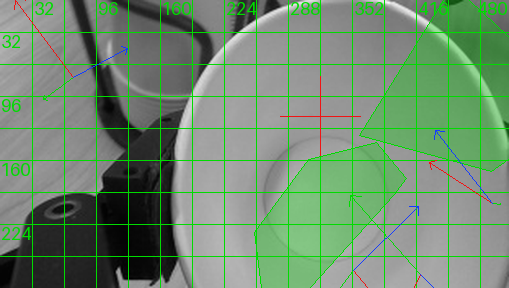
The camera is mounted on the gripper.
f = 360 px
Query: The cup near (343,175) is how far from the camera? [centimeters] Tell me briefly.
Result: I'd estimate 12.2 cm.
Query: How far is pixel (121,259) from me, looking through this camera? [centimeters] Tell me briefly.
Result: It's about 7.3 cm away.
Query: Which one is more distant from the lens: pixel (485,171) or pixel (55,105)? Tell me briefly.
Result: Pixel (55,105), I'd say.
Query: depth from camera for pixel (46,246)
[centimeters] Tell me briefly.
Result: 6.0 cm from the camera.
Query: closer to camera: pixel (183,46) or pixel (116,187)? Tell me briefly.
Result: Pixel (116,187), it seems.
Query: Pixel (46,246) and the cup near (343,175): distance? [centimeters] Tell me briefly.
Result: Approximately 8.9 cm.
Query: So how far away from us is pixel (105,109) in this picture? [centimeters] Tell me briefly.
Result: I'd estimate 25.5 cm.
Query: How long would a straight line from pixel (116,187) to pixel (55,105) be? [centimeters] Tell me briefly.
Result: Somewhere around 23.2 cm.
